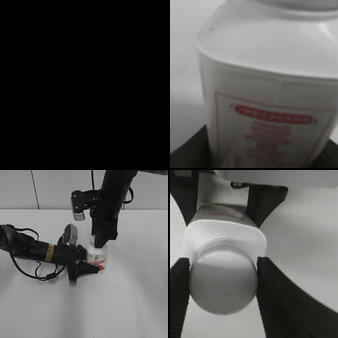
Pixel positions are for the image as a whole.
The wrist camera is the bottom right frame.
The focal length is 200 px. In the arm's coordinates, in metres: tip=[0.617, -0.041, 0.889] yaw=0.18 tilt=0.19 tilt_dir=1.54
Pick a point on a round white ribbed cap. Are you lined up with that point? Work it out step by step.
Round white ribbed cap: pixel (223, 279)
Spot straight below the gripper: (224, 273)
Offset right in the image ≈ -0.001 m
Offset up in the image ≈ 0.002 m
Image right, in the arm's axes = (cos(yaw), sin(yaw)) = (cos(0.18), sin(0.18)) = (0.984, 0.179)
Image up, in the arm's axes = (-sin(yaw), cos(yaw)) = (-0.179, 0.984)
Move = offset right × image right + offset up × image up = -0.001 × (0.984, 0.179) + 0.002 × (-0.179, 0.984) = (-0.001, 0.002) m
New position = tip + move = (0.617, -0.041) + (-0.001, 0.002) = (0.616, -0.039) m
Distance to move = √((-0.001)² + 0.002²) = 0.002 m
Lined up (within 0.02 m)? 0.002 < 0.02, so yes
